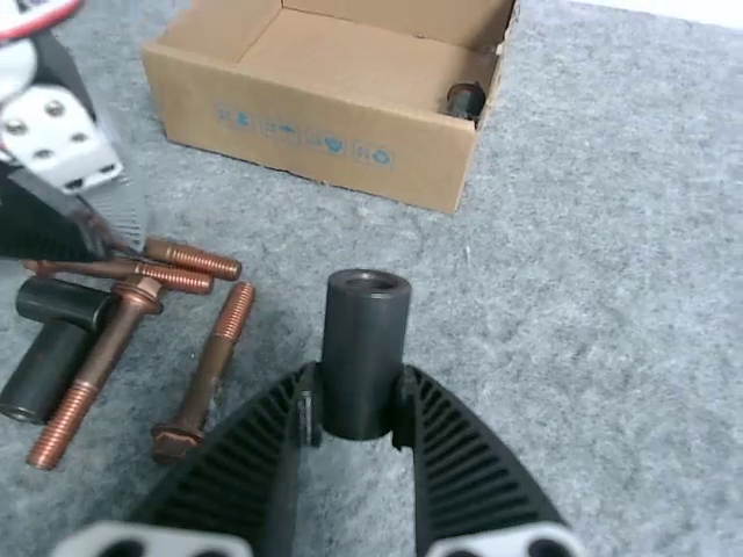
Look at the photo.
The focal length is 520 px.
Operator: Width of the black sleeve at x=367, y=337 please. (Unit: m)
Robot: Best guess: 0.017 meters.
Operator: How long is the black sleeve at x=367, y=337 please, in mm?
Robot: I make the black sleeve at x=367, y=337 about 38 millimeters.
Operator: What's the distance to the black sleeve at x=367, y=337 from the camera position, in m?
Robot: It's 0.105 meters away.
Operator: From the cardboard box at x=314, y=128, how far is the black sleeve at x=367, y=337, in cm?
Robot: It comes to 14.8 centimeters.
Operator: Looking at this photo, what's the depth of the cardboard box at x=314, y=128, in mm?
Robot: I'd estimate 228 millimeters.
